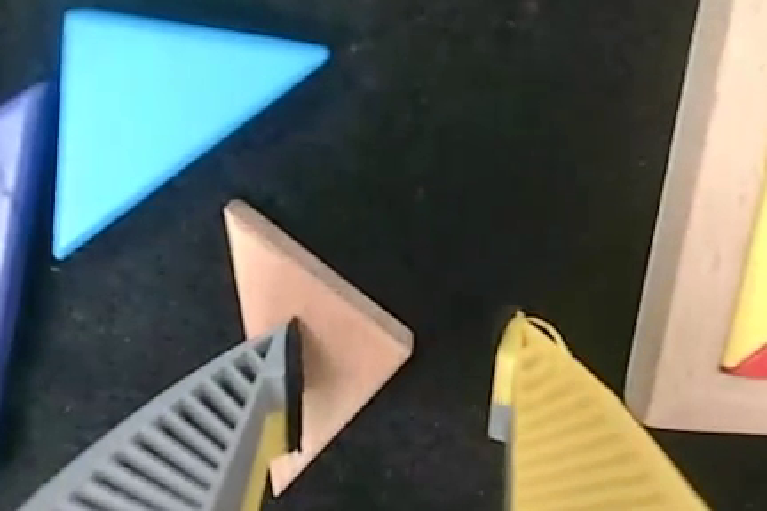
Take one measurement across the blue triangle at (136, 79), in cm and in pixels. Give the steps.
True span ≈ 2.3 cm
Edges: (84, 10), (195, 159)
Span in the image = sqrt((195 - 84)^2 + (159 - 10)^2) = 186 px
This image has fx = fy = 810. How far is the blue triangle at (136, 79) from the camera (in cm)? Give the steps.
Depth = focal length * true span / span in the image = 810 * 2.3 / 186 = 10.0 cm
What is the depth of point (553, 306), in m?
0.12
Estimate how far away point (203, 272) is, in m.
0.12
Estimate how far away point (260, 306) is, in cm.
11.8
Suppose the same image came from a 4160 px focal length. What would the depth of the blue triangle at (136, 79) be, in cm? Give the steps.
Depth = focal length * true span / span in the image = 4160 * 2.3 / 186 = 51.4 cm
